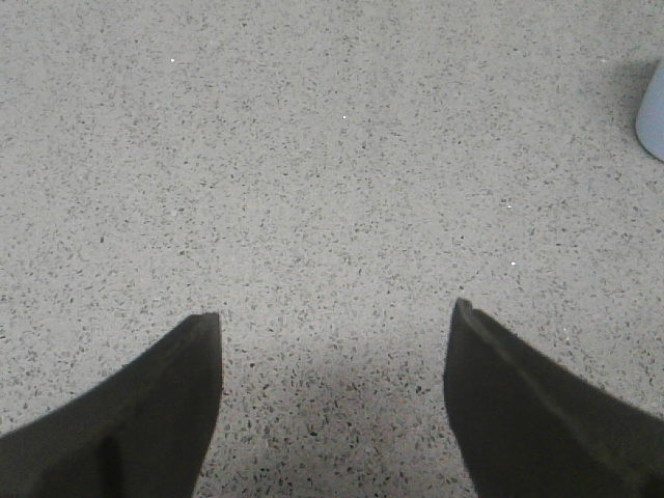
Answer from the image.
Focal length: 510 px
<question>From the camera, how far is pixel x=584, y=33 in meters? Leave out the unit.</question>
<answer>0.387</answer>
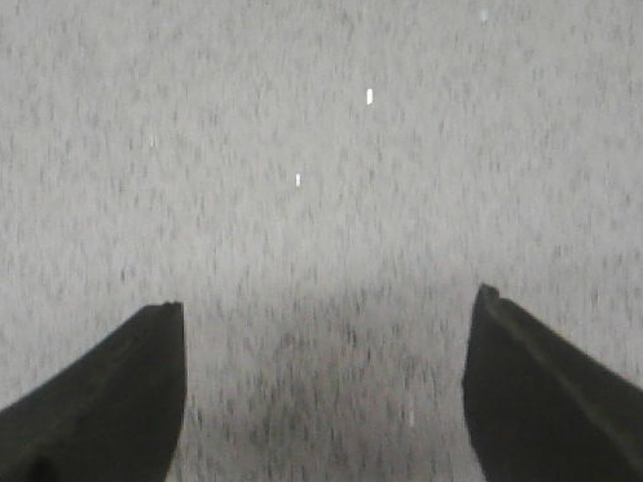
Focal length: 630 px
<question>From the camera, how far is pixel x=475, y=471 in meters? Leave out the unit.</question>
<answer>0.265</answer>
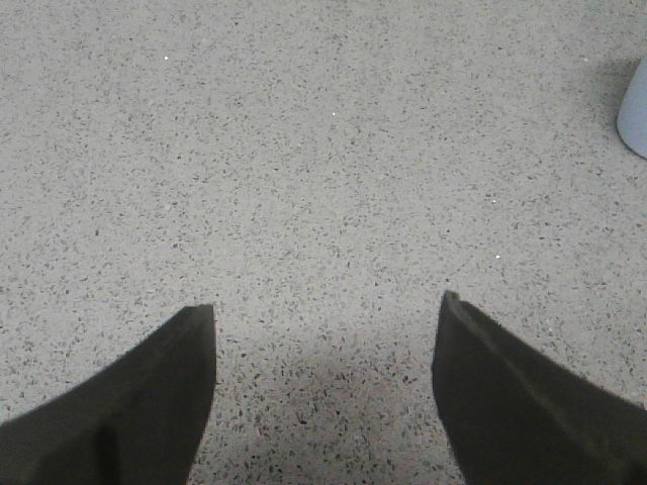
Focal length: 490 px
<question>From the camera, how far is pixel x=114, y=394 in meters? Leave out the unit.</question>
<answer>0.077</answer>
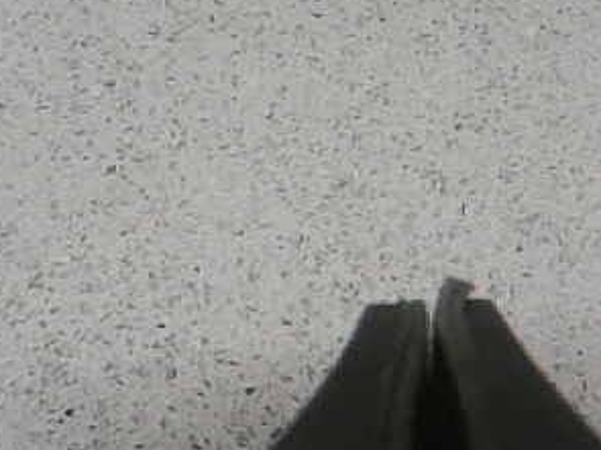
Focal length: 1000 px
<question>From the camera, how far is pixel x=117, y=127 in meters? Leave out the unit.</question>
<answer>0.308</answer>
